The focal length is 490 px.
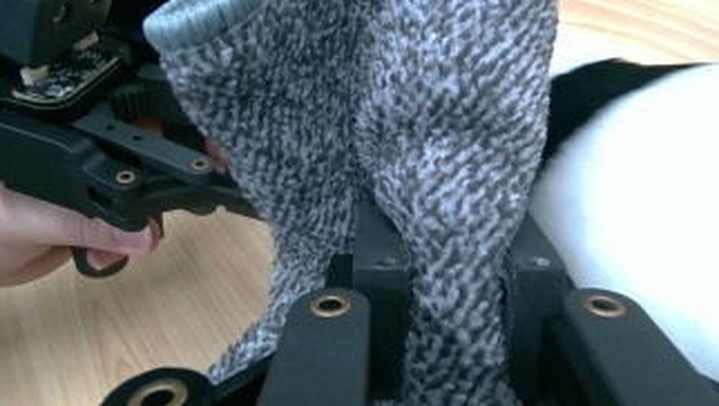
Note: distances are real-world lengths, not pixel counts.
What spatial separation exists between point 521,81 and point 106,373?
0.284 meters

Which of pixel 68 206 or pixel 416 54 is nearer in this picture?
pixel 416 54

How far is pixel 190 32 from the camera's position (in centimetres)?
8.1

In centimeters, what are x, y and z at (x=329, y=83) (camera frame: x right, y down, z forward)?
(-0.5, -2.3, 9.3)

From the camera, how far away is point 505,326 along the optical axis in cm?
7.7

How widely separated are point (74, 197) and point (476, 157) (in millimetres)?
140

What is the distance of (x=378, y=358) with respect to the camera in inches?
3.07

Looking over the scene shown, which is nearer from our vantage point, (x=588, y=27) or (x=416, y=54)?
(x=416, y=54)

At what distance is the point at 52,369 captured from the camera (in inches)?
11.61

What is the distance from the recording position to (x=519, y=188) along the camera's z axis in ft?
0.260

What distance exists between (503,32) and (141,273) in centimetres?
29.1

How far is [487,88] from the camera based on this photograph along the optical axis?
76 mm

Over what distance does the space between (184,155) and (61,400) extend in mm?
200

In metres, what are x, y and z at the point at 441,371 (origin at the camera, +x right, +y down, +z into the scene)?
(0.013, 0.027, 0.076)

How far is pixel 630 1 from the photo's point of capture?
11.35 inches

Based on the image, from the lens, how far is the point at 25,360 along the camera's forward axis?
1.005 feet

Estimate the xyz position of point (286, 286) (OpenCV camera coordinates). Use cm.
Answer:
(-1.5, 1.7, 10.3)

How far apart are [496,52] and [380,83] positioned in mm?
21

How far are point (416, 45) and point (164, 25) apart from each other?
0.135 feet

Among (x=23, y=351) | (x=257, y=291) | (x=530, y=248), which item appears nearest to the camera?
(x=530, y=248)

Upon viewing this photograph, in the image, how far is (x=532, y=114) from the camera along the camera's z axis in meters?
0.078

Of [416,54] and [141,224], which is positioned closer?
[416,54]

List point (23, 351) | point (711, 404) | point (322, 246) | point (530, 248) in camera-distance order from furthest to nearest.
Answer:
point (23, 351) > point (322, 246) > point (530, 248) > point (711, 404)
